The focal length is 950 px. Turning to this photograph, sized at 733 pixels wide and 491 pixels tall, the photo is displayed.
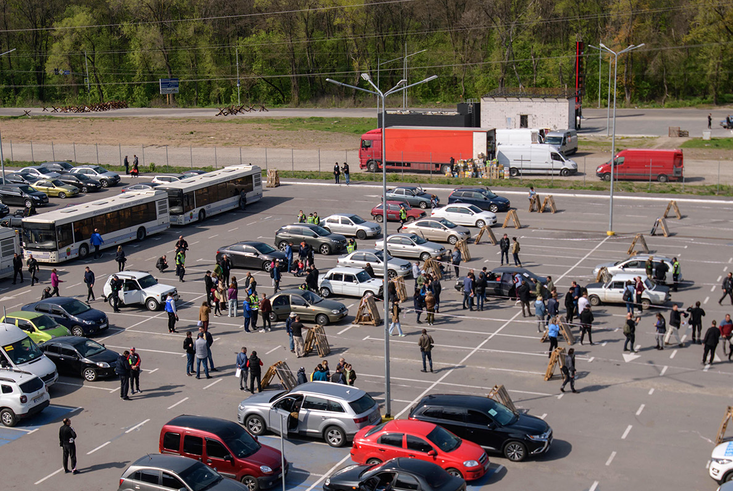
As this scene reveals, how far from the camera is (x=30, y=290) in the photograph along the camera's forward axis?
42.6 meters

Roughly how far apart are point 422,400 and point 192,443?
20.6 ft

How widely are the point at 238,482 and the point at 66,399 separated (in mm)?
9518

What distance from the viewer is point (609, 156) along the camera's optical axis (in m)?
73.9

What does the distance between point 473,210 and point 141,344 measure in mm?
22851

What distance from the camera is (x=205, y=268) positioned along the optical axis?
149ft

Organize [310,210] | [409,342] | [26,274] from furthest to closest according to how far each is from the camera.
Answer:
[310,210] → [26,274] → [409,342]

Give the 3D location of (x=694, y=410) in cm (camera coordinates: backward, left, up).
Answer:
(-2654, -916, -463)

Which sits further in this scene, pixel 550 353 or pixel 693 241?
pixel 693 241

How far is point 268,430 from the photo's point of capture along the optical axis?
84.5 feet

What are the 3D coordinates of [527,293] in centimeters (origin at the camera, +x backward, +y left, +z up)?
(-3633, -614, -187)

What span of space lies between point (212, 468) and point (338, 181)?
4594cm

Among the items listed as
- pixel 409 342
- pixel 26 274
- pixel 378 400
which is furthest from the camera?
pixel 26 274

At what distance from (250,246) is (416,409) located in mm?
21309

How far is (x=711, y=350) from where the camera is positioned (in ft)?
99.0

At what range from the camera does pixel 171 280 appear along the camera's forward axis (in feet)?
142

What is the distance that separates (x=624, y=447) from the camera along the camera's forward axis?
2410 centimetres

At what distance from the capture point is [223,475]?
2178cm

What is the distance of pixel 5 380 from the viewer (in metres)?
27.1

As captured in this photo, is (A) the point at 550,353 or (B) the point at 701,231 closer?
(A) the point at 550,353

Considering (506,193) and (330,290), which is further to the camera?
(506,193)

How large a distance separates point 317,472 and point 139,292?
17477mm

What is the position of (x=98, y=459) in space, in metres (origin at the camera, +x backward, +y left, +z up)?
(-24.26, 7.01, -5.60)
